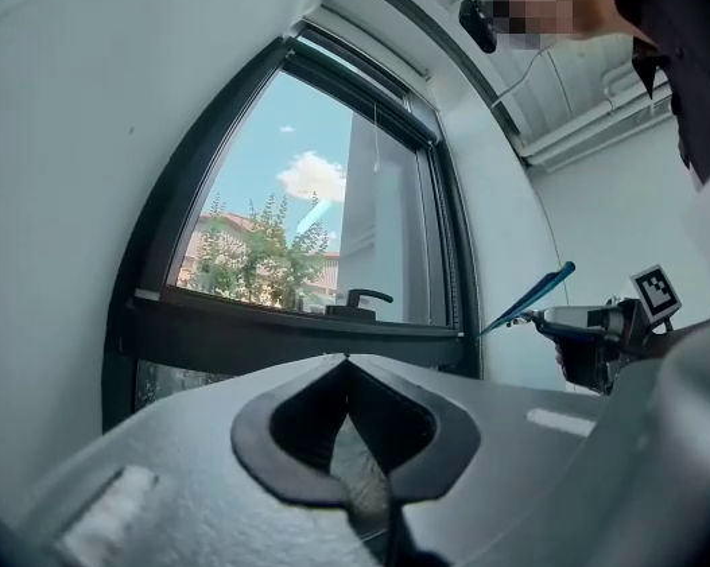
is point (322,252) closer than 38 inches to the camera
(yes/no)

yes

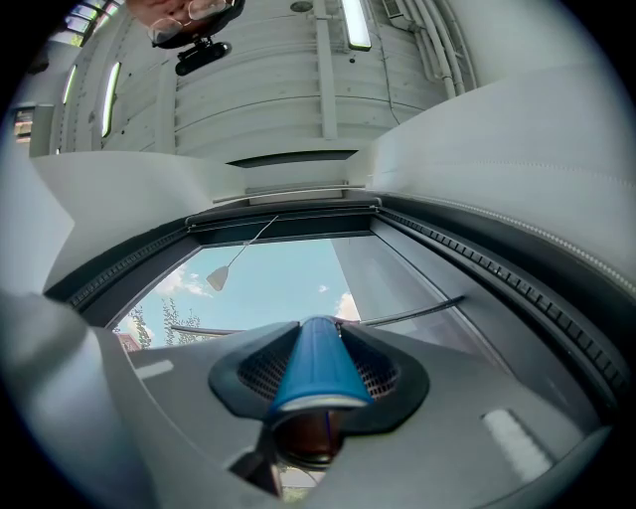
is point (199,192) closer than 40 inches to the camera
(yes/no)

yes

